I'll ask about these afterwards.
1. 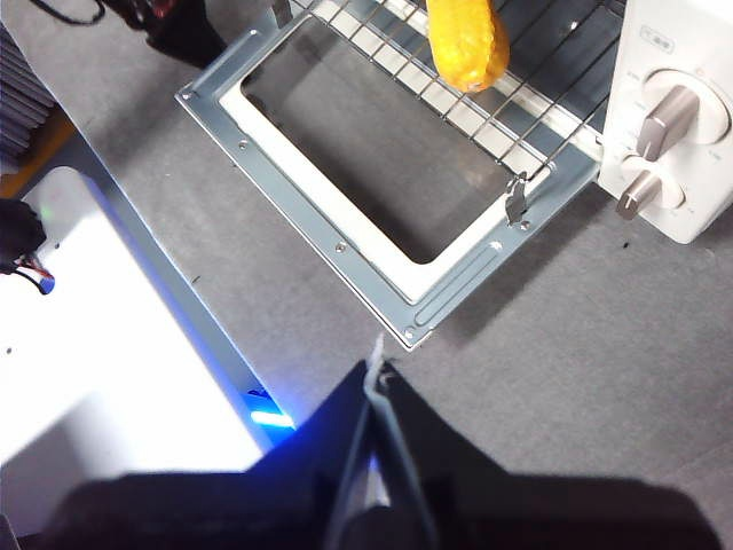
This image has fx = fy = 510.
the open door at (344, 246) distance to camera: 0.36 meters
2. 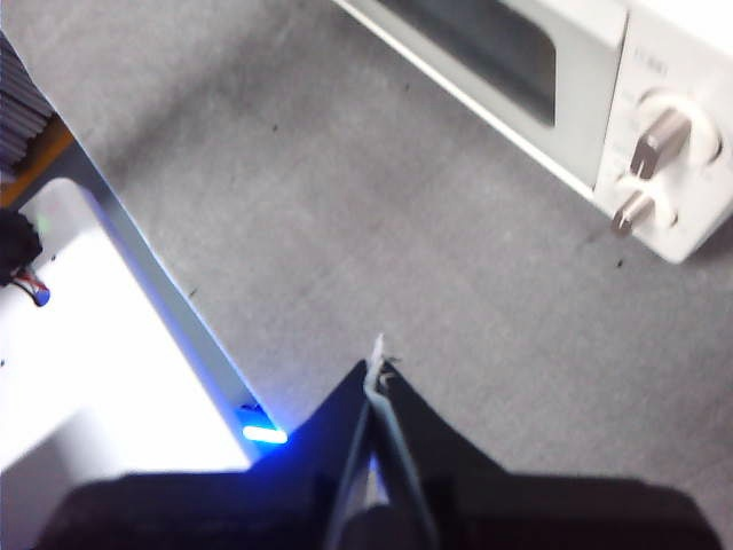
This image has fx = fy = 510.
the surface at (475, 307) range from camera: 0.37 meters
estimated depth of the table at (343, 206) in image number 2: 0.42 meters
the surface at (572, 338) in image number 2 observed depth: 0.34 meters
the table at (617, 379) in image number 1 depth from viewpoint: 0.33 meters
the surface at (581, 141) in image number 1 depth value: 0.31 meters
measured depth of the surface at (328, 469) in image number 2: 0.08 meters
